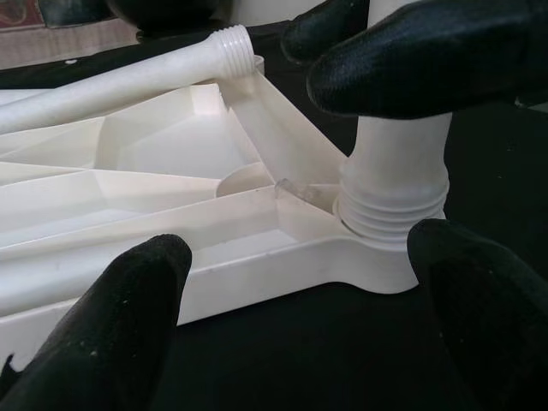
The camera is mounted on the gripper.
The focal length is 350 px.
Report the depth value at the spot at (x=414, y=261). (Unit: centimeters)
9.5 cm.

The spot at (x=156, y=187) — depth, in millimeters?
That's 197 mm.

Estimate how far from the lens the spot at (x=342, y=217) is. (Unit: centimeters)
Roughly 15.6 cm from the viewpoint.

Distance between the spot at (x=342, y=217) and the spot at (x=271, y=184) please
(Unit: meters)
I'd say 0.053 m.

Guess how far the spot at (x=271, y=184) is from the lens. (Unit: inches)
Depth: 7.6 in.

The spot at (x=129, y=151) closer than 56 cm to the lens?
yes

